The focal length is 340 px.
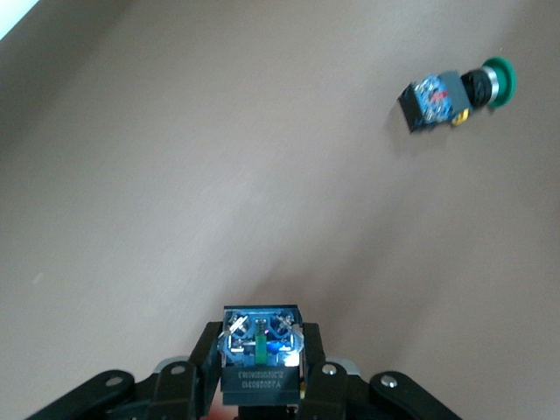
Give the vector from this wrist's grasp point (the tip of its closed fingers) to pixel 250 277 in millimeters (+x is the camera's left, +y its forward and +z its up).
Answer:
(14, 96, 13)

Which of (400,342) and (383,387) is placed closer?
(383,387)

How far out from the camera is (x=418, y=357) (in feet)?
0.866

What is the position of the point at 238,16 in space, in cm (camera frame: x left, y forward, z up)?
(3.7, 27.9, 16.4)

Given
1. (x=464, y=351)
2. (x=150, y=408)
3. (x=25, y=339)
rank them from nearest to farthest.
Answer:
1. (x=150, y=408)
2. (x=25, y=339)
3. (x=464, y=351)

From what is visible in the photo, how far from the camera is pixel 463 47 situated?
0.293 metres

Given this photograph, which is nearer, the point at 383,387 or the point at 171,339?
the point at 383,387

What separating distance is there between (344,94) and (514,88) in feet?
0.421

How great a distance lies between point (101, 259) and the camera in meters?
0.253

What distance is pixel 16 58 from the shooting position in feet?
0.860

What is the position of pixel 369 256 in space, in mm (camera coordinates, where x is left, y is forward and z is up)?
(-69, 269, -34)

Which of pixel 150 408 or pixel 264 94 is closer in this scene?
pixel 150 408

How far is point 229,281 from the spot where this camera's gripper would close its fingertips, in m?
0.099

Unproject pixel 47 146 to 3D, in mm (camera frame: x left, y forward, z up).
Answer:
(180, 258, 52)

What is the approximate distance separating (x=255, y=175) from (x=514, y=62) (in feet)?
0.819

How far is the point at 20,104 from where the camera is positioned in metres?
0.259

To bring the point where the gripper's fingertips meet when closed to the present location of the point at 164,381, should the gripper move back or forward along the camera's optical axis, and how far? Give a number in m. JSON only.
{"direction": "back", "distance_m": 0.055}

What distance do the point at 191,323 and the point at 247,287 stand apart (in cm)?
4.9

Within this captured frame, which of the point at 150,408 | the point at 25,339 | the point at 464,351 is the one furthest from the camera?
the point at 464,351

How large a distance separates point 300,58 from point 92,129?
0.176 metres

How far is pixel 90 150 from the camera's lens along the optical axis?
260 mm

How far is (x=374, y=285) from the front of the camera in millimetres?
267

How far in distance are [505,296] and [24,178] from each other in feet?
1.278

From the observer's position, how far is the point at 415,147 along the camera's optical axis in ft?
0.921

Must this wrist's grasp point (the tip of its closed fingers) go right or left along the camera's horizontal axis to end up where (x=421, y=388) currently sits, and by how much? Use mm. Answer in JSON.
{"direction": "right", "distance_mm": 54}

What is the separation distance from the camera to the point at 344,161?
0.901 feet

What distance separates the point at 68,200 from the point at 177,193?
0.267 feet
